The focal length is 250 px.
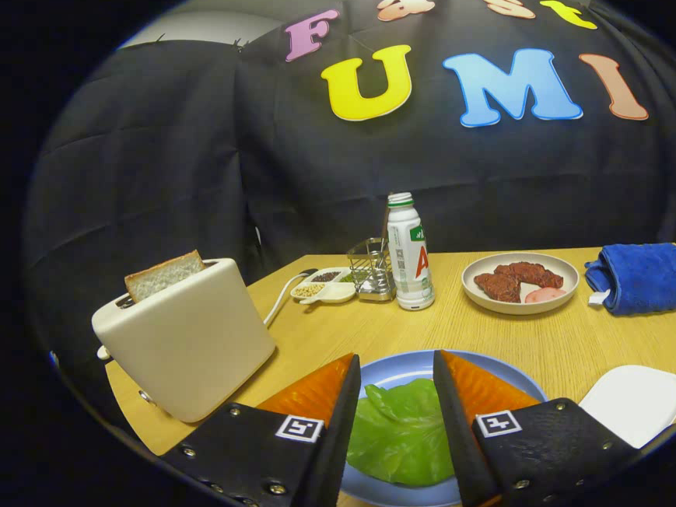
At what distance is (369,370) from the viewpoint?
0.755 feet

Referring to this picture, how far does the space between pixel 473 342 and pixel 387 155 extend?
0.623 m

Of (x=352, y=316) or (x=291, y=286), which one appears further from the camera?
(x=291, y=286)

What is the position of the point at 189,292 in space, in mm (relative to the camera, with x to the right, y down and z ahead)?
(-160, 46, 235)

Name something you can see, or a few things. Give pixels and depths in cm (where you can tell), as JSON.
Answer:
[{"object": "toaster", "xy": [187, 338], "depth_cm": 22.4}, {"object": "empty white tray", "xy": [635, 401]}, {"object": "blue plate", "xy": [401, 368], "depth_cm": 23.5}, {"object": "bread slice", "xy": [164, 273]}]

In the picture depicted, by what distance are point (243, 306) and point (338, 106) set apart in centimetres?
76.2

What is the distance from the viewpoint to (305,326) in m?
0.425

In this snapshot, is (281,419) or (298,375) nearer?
(281,419)

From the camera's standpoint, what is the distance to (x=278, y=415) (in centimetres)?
7.2

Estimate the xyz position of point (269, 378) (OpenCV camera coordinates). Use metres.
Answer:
(-0.102, 0.189, 0.298)

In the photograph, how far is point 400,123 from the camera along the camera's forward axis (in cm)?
63.7

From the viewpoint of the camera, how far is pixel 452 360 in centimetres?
11.8

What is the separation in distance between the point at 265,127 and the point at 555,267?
105.1cm

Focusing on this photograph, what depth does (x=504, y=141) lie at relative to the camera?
0.502m

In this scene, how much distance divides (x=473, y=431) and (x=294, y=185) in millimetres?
913

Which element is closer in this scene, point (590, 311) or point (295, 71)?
point (590, 311)

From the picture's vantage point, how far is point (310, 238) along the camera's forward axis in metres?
0.920

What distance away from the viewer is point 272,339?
33.9cm
